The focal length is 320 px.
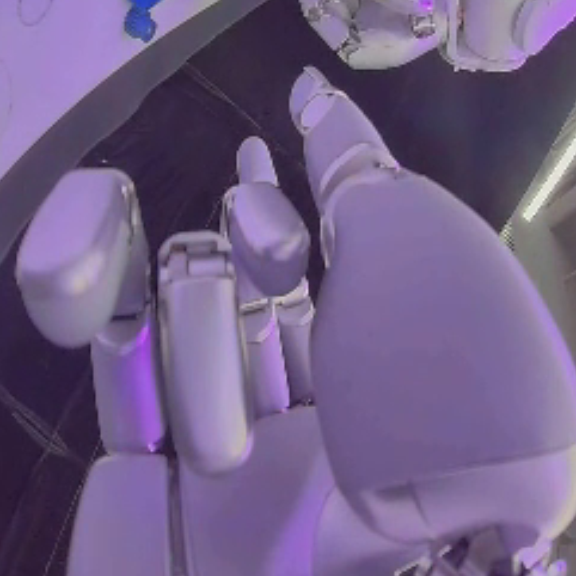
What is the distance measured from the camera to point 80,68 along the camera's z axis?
7.34 inches

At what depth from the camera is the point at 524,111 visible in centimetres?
89.0

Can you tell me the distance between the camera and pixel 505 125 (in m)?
0.930

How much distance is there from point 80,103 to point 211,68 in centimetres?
70.3

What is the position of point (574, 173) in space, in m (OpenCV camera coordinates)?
(2.466, -0.702, 1.973)

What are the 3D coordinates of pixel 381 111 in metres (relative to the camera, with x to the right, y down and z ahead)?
(0.298, -0.459, 0.945)

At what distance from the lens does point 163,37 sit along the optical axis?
27.4cm

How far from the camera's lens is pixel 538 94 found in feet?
2.781

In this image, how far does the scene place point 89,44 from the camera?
180mm

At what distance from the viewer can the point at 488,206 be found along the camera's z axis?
3.706 ft

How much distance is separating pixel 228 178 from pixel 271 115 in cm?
19.7

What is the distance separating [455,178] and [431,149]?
0.492 feet

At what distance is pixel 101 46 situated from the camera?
0.194 meters

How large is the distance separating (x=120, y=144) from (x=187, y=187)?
18.7 centimetres

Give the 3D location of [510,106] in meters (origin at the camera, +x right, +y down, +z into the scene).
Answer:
(0.796, -0.506, 0.889)

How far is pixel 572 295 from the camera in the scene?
212.2cm

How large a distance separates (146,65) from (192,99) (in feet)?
1.822
